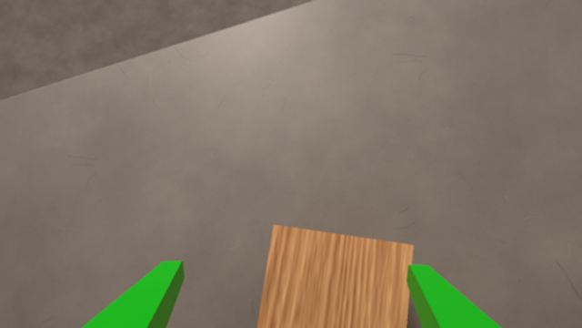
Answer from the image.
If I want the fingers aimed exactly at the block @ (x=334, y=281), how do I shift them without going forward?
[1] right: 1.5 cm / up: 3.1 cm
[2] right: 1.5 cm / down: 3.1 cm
2
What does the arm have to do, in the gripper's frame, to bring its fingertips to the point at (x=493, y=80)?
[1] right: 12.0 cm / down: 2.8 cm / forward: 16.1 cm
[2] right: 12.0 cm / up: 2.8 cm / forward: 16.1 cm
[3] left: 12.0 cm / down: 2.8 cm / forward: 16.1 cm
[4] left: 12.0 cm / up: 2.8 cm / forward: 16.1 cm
2
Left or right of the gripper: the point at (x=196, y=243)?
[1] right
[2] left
2
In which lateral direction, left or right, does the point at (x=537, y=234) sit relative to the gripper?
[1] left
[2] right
2
